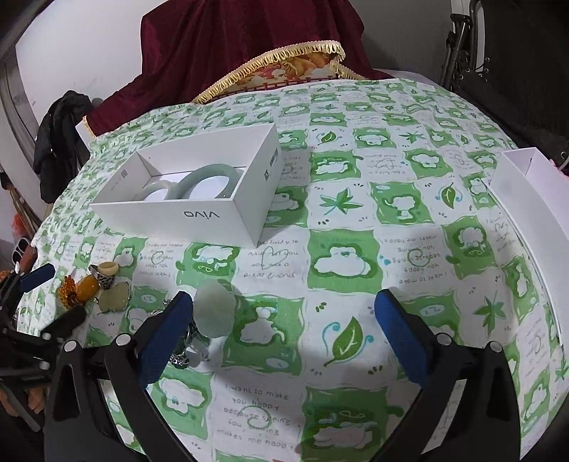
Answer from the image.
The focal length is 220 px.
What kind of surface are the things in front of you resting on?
A table with a green and white patterned cloth.
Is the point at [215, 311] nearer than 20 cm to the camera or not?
Yes.
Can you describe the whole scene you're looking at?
A table is covered with a green and white cloth patterned with clouds, leaves and palm trees. On it are an open white box holding round items, a pale green stone-like piece between your black fingers, and some beaded jewellery and stones to the left, with another white box at the right edge. A dark red cloth with gold fringe lies at the far side, and another black gripper reaches in from the left.
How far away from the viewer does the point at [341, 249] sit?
I'd estimate 13.2 cm.
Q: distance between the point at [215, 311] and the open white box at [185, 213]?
I'd say 6.4 cm.
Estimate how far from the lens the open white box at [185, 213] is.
It's 13.0 cm away.
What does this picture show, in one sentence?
It shows your black gripper fingers over a cloth-covered table, around a pale green stone-like piece, with jewellery-like items and white boxes nearby.
